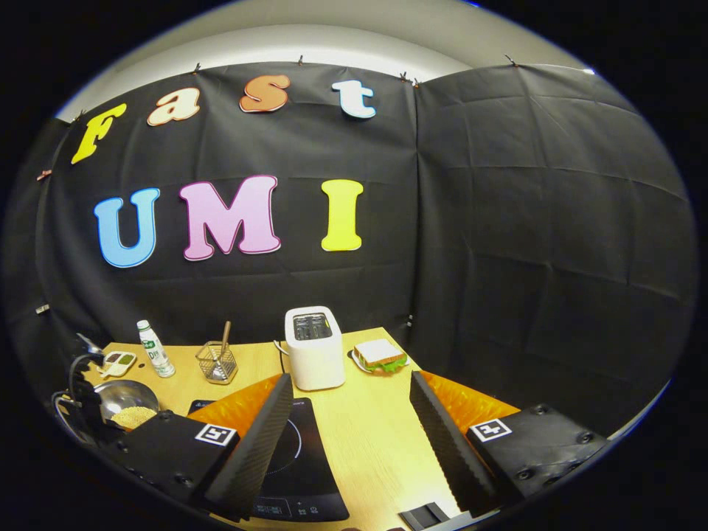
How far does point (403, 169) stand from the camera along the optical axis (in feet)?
3.487

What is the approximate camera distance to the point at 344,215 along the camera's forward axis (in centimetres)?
96.8

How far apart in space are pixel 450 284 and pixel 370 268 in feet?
1.198

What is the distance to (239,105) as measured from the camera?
70.3 cm

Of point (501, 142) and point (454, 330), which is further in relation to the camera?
point (454, 330)

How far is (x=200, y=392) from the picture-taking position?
0.452 m

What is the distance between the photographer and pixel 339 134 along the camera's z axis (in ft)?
2.977

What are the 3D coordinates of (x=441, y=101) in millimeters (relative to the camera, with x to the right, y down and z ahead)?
(462, -976, 896)

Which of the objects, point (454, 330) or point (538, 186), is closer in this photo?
point (538, 186)

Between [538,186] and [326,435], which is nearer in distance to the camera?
[326,435]

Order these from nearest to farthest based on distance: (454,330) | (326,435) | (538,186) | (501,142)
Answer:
(326,435), (538,186), (501,142), (454,330)

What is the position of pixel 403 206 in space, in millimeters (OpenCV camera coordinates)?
(239, -318, 1087)

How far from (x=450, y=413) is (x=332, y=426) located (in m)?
0.431

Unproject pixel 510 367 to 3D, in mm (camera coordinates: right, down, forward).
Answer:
(601, 435, 680)

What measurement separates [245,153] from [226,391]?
932 millimetres

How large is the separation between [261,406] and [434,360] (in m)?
1.133

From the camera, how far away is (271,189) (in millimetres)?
838

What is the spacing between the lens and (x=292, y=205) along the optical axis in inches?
34.63

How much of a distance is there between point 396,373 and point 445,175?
36.72 inches

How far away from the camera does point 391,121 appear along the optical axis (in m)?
1.005

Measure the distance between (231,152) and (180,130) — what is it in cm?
29.3

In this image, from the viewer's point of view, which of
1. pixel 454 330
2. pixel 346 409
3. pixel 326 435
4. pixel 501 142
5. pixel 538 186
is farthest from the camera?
pixel 454 330

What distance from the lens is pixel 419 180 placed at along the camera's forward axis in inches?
43.51
